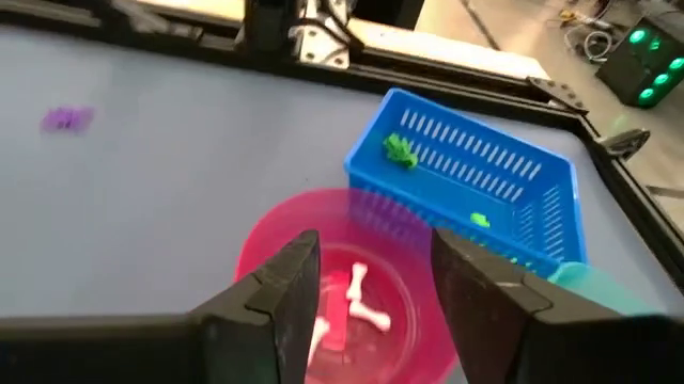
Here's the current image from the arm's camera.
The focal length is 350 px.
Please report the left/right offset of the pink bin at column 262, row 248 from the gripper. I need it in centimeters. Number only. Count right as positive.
-5.4
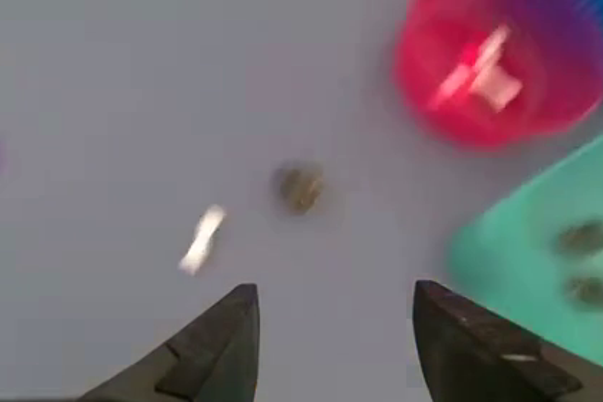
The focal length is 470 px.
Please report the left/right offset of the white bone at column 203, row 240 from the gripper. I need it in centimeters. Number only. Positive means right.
-5.2
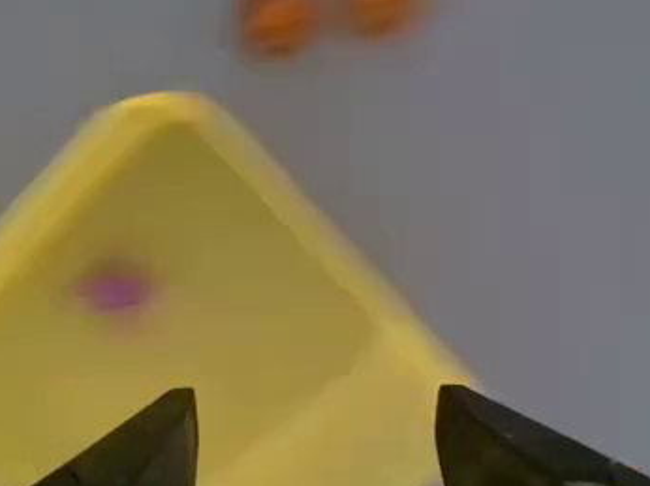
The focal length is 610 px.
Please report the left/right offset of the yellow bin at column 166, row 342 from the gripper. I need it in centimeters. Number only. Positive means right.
-4.3
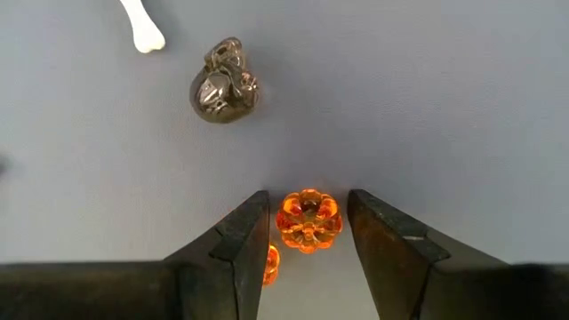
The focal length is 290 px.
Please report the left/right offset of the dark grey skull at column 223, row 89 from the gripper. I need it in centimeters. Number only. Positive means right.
-2.6
